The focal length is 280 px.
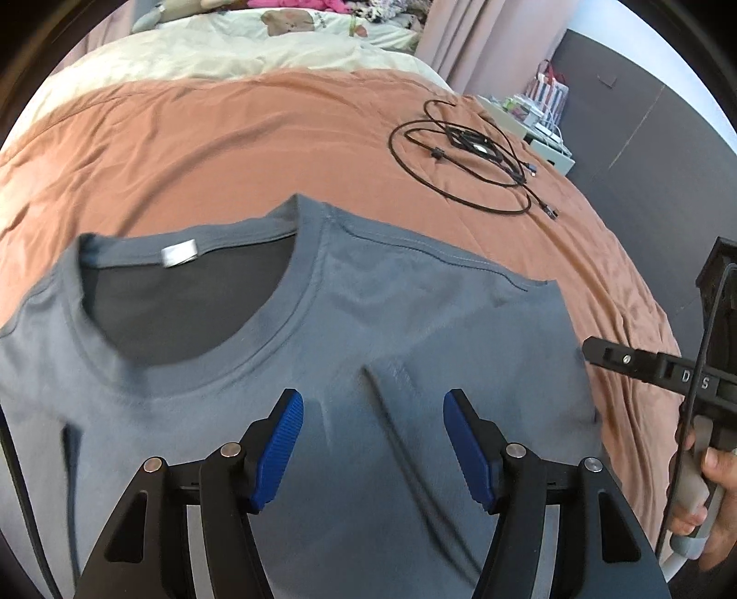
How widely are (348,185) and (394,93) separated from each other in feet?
0.959

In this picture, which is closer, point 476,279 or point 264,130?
point 476,279

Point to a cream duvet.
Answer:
(207, 46)

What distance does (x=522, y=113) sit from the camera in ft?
2.663

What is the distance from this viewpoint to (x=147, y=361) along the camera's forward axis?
0.113m

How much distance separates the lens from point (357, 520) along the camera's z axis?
10.6cm

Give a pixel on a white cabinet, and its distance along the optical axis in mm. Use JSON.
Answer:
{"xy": [548, 143], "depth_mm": 863}

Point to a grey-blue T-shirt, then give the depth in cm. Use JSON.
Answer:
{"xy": [415, 332], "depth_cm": 16.4}

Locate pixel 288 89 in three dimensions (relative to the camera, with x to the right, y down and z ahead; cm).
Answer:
(-11.7, -33.0, 29.6)

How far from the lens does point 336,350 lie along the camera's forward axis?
0.146 meters

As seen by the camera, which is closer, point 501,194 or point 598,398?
point 598,398

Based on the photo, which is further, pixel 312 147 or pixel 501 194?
pixel 501 194

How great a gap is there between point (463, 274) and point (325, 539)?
18.9 cm

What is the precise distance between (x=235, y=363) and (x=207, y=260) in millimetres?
73

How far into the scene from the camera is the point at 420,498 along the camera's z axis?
0.383 ft

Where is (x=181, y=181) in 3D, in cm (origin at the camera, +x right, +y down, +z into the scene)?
(-16.0, -11.7, 18.0)

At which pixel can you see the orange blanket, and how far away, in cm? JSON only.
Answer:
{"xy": [231, 152], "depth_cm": 21.0}

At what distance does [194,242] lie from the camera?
15.4 centimetres

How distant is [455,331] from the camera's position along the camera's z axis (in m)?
0.171

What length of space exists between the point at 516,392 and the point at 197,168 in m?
0.307

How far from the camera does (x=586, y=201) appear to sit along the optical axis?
440 millimetres
